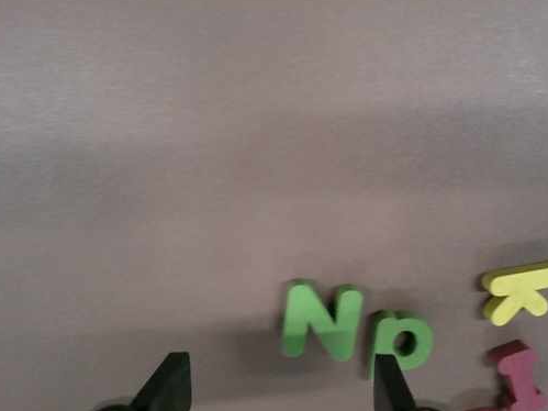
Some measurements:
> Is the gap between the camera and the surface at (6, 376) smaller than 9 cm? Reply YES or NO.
NO
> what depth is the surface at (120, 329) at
Roughly 17.9 cm
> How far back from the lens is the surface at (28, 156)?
Roughly 16.8 cm
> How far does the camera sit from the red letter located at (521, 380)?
Roughly 17.3 cm
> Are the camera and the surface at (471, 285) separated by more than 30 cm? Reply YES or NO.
NO
